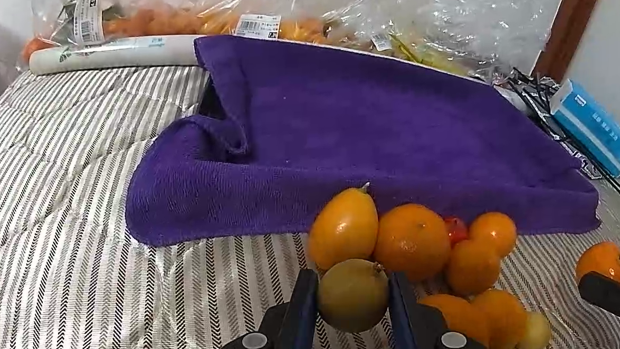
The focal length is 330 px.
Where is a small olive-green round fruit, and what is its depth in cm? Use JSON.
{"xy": [353, 298], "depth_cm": 10.5}
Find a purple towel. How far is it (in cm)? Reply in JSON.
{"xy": [358, 137], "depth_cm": 25.5}
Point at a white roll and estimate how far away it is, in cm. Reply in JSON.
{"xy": [115, 55], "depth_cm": 24.6}
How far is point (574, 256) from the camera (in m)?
0.228
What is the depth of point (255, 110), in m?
0.248
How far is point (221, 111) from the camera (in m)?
0.194
